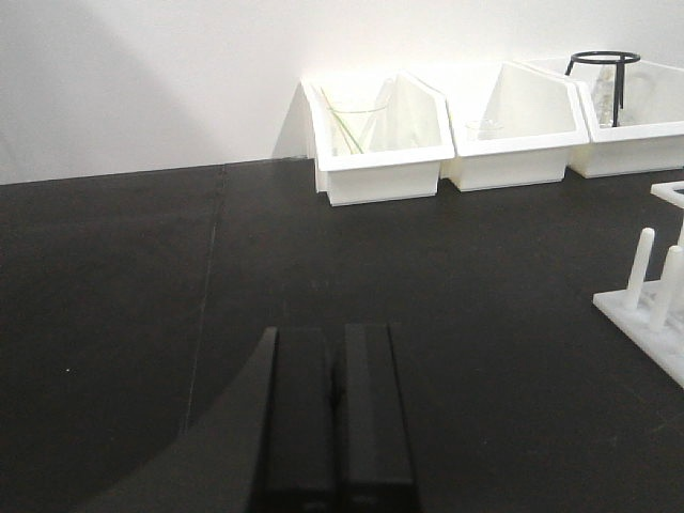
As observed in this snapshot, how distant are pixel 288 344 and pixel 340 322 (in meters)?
0.32

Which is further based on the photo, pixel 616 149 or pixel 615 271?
pixel 616 149

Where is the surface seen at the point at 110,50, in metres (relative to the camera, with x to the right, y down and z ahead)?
(-0.296, -0.248, 0.714)

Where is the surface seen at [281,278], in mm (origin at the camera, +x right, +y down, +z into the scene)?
(-46, 41, 492)

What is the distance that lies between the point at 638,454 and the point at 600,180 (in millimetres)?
431

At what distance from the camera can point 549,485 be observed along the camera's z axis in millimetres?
286

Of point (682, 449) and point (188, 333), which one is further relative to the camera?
point (188, 333)

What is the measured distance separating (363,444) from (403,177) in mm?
554

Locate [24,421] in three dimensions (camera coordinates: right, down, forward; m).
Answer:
(-0.202, 0.123, 0.350)

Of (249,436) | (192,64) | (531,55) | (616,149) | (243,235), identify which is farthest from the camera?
(531,55)

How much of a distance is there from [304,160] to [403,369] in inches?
27.75

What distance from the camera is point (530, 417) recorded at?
329 mm

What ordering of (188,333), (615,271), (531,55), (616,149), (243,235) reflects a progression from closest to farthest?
(188,333)
(615,271)
(243,235)
(616,149)
(531,55)

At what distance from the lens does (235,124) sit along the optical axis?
78.2 centimetres

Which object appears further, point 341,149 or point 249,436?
point 341,149

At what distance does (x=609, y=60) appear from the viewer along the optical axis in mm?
651

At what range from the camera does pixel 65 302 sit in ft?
1.56

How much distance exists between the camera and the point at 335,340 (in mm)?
406

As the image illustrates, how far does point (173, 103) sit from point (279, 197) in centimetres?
23.1

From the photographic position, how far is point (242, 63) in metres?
0.74

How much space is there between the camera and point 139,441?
0.33 meters

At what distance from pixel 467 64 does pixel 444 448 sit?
78.5cm

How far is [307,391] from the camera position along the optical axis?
0.09 metres
